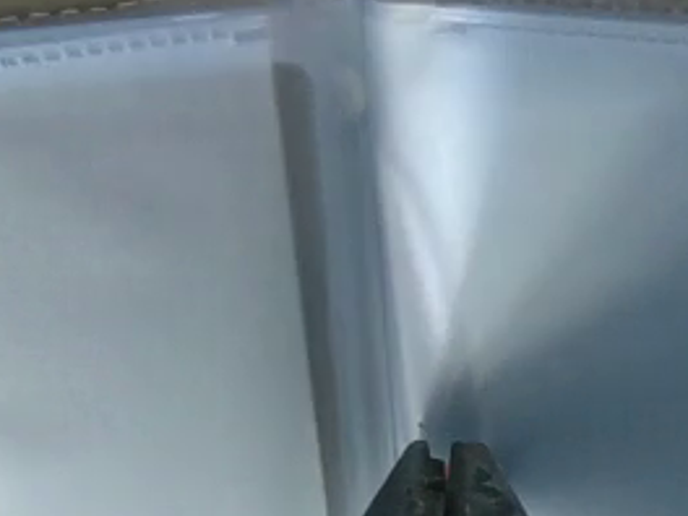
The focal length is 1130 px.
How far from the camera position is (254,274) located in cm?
13.2

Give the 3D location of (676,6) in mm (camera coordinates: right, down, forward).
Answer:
(34, -25, 112)

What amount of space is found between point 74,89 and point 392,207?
0.039 metres

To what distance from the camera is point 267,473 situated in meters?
0.139

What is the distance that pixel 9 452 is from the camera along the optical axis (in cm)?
12.9

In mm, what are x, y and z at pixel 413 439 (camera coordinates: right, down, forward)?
(9, 24, 148)

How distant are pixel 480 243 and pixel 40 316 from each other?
50 mm

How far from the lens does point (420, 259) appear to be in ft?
0.452

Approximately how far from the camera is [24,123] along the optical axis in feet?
0.389

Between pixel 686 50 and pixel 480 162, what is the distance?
0.090 ft

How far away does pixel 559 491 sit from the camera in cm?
13.7

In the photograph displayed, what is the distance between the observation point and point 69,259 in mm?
124

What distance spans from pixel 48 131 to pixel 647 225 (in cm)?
6.3

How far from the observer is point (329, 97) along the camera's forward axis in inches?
5.17

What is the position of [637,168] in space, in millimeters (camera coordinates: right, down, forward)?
(31, -9, 118)

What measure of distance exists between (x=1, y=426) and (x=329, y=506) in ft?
0.138

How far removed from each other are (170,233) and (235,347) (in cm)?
1.6

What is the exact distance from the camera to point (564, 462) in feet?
0.444
